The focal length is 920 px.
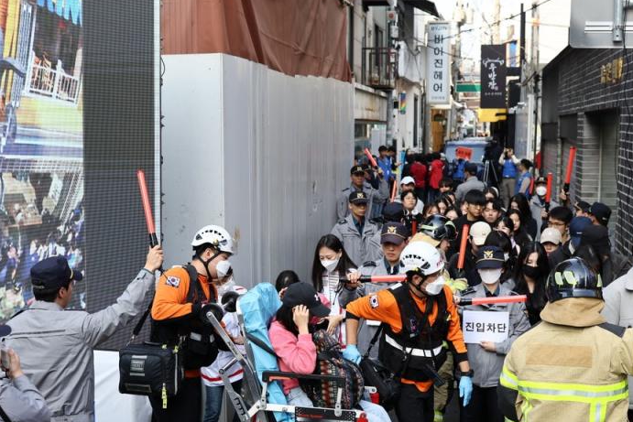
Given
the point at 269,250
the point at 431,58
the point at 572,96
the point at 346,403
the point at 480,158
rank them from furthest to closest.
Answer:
the point at 431,58
the point at 480,158
the point at 572,96
the point at 269,250
the point at 346,403

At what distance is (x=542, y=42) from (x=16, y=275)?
21802mm

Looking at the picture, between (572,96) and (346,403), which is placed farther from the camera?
(572,96)

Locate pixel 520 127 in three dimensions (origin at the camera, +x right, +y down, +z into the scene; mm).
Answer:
(9277, -3781, 42406)

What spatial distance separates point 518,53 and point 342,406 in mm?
40579

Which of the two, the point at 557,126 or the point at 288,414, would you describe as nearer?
the point at 288,414

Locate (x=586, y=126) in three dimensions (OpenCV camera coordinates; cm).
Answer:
(382, -119, 1323)

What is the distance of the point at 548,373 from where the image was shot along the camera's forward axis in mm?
4279

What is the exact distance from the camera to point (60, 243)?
23.1 ft

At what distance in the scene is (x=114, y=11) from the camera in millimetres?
6885

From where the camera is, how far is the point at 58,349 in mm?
5206

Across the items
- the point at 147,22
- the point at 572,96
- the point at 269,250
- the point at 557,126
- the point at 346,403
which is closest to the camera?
the point at 346,403

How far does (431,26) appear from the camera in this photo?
1549 inches

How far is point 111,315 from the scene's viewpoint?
17.4 feet

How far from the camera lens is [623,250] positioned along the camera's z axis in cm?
931

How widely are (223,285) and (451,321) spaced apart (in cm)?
176

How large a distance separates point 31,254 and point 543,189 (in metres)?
9.12

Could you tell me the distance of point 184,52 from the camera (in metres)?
7.70

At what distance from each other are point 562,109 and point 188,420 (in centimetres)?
1228

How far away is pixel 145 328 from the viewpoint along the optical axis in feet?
23.7

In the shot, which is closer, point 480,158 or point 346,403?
point 346,403

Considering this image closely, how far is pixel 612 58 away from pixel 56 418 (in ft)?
24.0

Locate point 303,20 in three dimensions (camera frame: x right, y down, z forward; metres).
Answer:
(-0.16, -2.36, 11.51)
